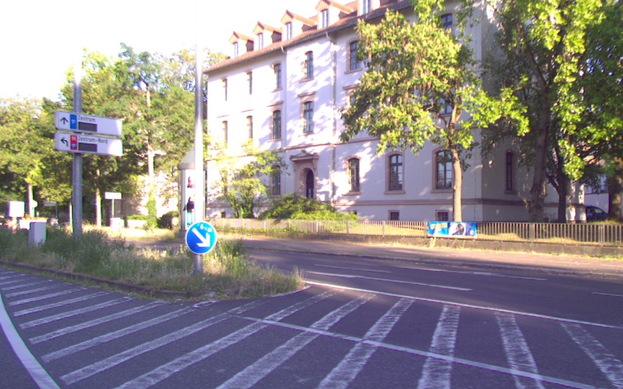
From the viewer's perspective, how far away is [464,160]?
28.0 meters

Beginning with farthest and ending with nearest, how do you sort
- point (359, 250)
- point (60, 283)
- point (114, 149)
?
point (359, 250)
point (114, 149)
point (60, 283)

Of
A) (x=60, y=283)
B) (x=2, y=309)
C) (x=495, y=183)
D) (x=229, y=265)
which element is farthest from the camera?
(x=495, y=183)

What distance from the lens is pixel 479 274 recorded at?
1400 centimetres

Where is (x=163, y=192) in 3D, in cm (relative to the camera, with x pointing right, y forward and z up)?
(-1635, 5929, 17)

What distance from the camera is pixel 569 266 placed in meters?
14.9

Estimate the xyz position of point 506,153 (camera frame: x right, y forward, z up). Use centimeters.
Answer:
(1128, 2920, 233)

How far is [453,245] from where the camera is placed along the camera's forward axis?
70.2 ft

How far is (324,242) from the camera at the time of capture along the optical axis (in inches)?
1097

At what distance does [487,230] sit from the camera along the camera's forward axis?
24039 mm

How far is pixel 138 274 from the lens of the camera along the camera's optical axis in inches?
400

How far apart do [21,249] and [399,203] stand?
20.6 m

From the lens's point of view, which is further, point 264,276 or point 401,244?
point 401,244

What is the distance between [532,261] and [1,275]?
1481cm

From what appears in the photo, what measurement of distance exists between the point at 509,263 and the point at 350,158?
19178 mm

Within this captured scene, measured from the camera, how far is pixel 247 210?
35.1 metres

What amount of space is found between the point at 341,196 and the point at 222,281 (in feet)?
84.3

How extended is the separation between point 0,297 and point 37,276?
2943mm

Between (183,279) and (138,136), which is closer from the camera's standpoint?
(183,279)

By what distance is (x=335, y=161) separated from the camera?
3513 centimetres

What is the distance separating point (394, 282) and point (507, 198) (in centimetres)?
2043

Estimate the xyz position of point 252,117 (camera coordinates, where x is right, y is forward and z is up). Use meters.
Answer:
(-4.59, 41.92, 5.94)
